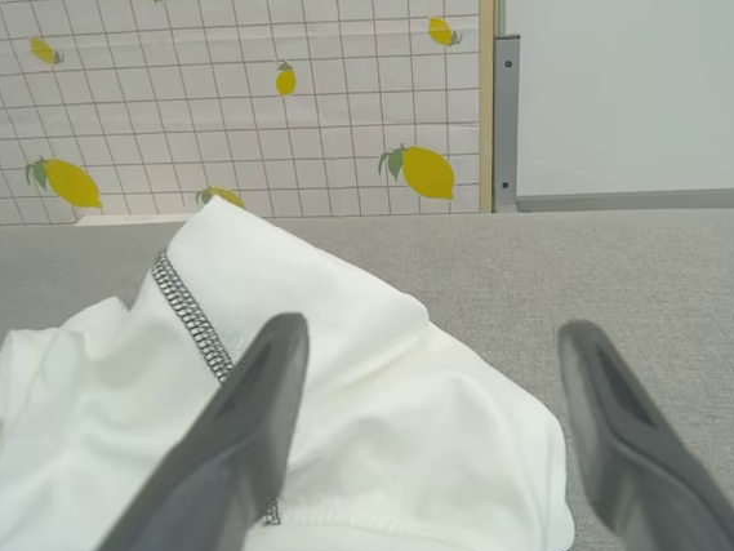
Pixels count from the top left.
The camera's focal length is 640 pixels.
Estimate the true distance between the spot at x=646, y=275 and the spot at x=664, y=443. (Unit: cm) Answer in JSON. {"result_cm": 34.6}
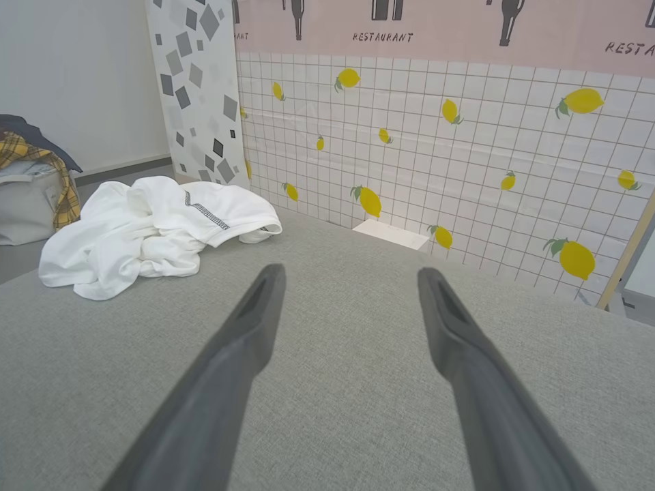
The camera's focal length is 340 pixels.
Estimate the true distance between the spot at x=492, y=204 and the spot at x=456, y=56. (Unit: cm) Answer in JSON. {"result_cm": 37.2}
